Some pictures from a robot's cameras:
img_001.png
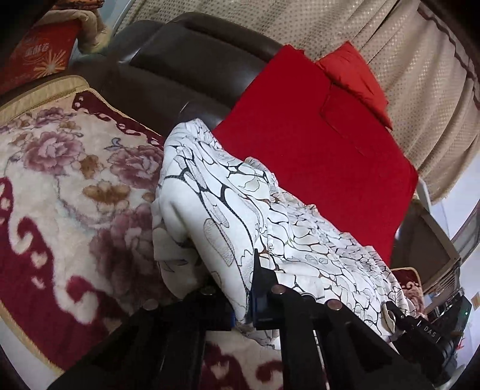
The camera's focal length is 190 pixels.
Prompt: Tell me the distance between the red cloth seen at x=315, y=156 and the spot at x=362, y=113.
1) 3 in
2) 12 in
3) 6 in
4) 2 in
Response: 2)

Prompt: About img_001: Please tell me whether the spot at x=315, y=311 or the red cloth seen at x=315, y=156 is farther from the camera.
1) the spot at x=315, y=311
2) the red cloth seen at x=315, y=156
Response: 2)

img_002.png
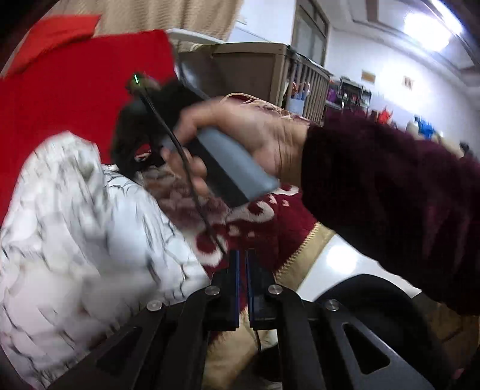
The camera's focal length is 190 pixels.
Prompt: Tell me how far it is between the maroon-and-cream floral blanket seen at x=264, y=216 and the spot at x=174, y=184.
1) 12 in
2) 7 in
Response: 2)

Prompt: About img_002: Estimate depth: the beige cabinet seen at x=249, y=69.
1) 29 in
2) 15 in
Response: 1)

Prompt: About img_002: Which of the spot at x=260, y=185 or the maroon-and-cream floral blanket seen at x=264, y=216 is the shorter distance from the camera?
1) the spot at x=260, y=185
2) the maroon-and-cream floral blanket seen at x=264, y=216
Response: 1)

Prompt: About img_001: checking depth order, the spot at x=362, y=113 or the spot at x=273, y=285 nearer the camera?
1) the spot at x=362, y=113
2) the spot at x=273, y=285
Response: 2)

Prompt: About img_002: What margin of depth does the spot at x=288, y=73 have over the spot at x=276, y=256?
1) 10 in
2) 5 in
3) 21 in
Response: 3)

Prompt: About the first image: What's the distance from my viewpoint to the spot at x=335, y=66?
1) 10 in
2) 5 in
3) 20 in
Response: 3)

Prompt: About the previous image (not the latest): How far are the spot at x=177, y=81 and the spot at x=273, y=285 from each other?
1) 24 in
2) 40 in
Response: 1)

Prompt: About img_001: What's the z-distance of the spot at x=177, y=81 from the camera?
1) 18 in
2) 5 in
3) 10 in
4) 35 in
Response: 1)

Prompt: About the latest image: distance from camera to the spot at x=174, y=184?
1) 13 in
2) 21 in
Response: 1)

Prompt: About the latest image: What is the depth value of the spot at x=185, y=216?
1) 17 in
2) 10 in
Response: 2)

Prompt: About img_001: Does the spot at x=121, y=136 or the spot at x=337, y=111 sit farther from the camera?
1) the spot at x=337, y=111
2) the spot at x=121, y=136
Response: 1)

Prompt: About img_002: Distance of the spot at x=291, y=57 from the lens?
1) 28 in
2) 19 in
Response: 1)

